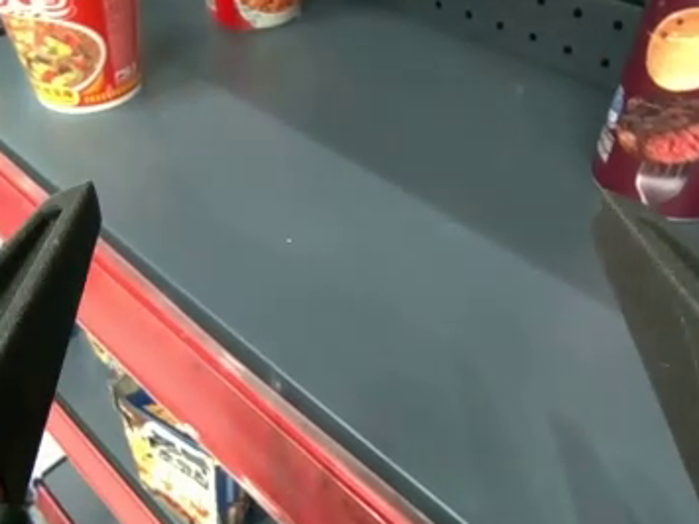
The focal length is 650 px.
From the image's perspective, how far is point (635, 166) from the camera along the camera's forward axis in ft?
1.010

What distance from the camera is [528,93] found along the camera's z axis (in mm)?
388

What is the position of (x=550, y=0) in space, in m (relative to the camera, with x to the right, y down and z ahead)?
(0.123, -0.161, 0.395)

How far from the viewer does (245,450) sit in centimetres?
26.2

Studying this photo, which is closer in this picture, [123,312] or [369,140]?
[123,312]

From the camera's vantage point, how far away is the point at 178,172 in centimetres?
32.9

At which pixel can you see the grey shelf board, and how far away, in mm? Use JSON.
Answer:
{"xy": [369, 245], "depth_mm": 295}

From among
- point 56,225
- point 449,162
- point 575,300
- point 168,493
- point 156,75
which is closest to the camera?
point 56,225

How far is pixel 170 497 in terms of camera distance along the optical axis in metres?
0.594

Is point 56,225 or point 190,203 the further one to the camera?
point 190,203

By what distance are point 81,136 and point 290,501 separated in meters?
0.228

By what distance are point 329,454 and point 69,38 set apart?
258 millimetres

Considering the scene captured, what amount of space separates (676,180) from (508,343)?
11.9 cm

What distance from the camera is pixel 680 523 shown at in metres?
0.213

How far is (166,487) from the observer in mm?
582

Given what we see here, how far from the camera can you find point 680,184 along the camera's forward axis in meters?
0.303

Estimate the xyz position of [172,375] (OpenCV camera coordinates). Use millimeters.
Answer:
(-78, 50, 281)

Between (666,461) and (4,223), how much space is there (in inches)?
13.75
